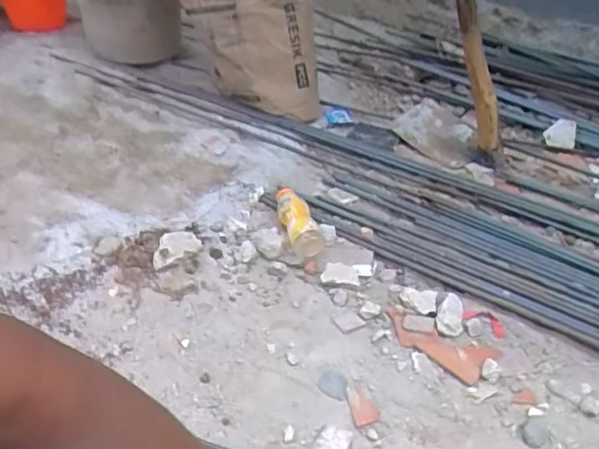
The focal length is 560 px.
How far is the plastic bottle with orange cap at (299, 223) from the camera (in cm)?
106.3
